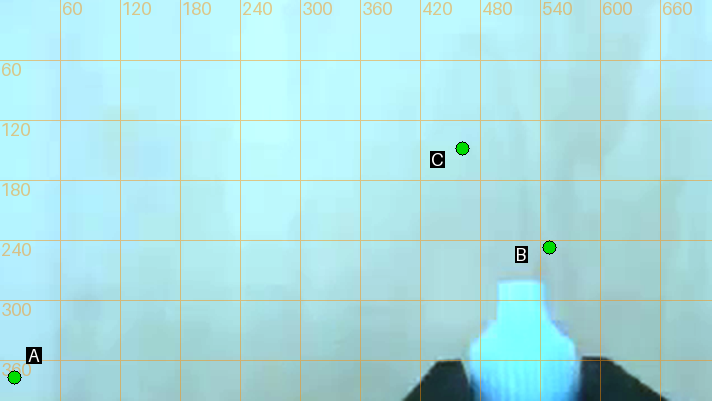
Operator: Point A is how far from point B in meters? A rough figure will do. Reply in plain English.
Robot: Around 0.10 m.
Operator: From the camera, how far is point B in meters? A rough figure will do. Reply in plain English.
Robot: Somewhere near 0.13 m.
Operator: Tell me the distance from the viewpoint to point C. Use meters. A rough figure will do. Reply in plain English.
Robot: The camera is 0.14 m from point C.
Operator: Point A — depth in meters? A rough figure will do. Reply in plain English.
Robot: Depth: 0.14 m.
